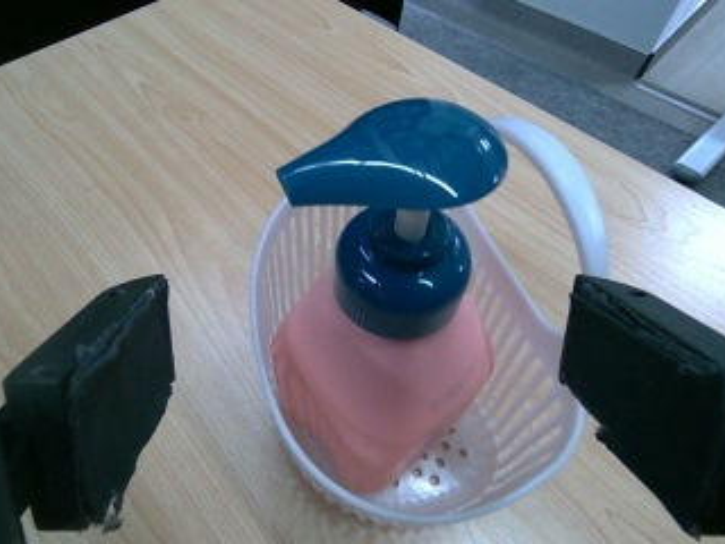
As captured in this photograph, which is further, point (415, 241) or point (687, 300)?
point (687, 300)

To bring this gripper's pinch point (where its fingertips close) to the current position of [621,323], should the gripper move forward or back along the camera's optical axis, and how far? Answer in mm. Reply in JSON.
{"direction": "back", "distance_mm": 30}

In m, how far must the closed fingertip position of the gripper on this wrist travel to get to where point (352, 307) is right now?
0.023

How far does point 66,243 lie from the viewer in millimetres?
288

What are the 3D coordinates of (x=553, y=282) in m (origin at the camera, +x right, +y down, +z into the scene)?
(0.110, 0.006, 0.294)

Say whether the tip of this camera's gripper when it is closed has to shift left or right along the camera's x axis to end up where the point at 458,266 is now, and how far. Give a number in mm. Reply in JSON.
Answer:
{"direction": "right", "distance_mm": 25}

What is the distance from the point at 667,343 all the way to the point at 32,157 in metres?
0.386

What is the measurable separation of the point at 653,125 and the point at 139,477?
1544 millimetres

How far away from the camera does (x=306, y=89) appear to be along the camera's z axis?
38.5 centimetres

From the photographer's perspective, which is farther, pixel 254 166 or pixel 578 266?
pixel 254 166

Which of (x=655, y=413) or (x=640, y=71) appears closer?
(x=655, y=413)

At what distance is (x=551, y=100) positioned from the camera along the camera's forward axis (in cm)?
142.9

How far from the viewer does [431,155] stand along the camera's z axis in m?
0.096

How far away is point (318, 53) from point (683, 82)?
4.824 ft

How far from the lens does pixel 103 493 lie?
0.216 feet

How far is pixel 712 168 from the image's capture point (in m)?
1.289

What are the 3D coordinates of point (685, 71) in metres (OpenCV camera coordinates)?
(0.936, -0.585, 1.505)

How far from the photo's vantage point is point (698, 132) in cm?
137.0

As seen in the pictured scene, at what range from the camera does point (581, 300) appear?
9.1 centimetres

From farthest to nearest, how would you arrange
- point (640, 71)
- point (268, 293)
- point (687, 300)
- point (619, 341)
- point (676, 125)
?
point (640, 71)
point (676, 125)
point (687, 300)
point (268, 293)
point (619, 341)

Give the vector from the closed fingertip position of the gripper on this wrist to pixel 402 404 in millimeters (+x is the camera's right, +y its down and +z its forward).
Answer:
(12, 34, 38)

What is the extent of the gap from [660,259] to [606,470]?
0.457 ft

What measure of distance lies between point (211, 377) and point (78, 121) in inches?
9.43

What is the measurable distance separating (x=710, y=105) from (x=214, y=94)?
1.529 metres

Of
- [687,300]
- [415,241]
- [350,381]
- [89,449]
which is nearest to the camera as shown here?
[89,449]

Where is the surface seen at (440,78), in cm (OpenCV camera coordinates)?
(6.2, -15.7, 40.3)

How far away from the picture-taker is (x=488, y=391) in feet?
0.721
